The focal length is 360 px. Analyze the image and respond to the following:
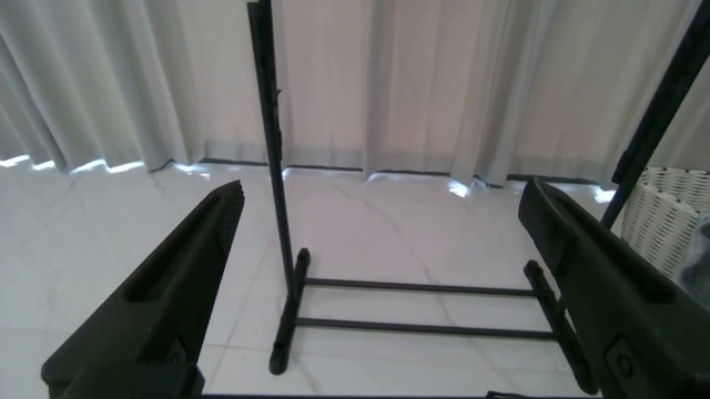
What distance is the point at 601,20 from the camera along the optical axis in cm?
122.6

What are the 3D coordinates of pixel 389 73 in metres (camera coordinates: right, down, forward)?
(0.136, -0.486, 1.375)

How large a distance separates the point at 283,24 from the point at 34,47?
0.931m

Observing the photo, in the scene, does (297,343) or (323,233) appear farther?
(323,233)

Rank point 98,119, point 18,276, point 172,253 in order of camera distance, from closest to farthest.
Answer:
point 172,253
point 18,276
point 98,119

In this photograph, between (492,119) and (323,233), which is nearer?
(323,233)

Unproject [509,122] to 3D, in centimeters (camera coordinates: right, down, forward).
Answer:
(59.6, -30.0, 137.6)

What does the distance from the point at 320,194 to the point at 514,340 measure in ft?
2.832

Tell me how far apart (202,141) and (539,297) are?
1433 mm

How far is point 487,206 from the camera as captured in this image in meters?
1.415

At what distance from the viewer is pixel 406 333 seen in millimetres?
929

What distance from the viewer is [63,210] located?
1329mm

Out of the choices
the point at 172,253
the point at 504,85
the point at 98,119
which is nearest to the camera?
the point at 172,253

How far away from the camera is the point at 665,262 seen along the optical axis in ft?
2.179

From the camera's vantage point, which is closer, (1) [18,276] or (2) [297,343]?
(2) [297,343]

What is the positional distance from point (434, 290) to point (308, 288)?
365 mm

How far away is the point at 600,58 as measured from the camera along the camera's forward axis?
4.258ft

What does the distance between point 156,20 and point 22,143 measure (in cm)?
86.0

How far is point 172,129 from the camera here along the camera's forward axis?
1.502 meters

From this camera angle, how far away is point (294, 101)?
147.4 cm

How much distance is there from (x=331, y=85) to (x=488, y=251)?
2.810 ft

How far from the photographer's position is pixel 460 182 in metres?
1.518

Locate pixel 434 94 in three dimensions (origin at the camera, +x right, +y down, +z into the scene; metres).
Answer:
(0.316, -0.418, 1.419)
